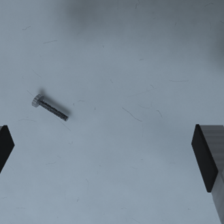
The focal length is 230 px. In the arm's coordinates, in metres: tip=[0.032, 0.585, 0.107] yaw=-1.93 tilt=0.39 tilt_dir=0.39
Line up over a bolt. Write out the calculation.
Bolt: at (41, 102)
Where the gripper would land: (134, 94)
Error right in the image ≈ -0.081 m
Error up in the image ≈ -0.011 m
Image right, in the arm's axes = (cos(yaw), sin(yaw)) = (cos(-1.93), sin(-1.93)) = (-0.352, -0.936)
Image up, in the arm's axes = (-sin(yaw), cos(yaw)) = (0.936, -0.352)
Move = error right × image right + error up × image up = -0.081 × (-0.352, -0.936) + (-0.011) × (0.936, -0.352) = (0.018, 0.080) m
Target = tip + move = (0.032, 0.585) + (0.018, 0.080) = (0.050, 0.665) m
Length of the move = √(0.018² + 0.080²) = 0.082 m
Lined up already (within 0.02 m)? 0.082 ≥ 0.02, so no
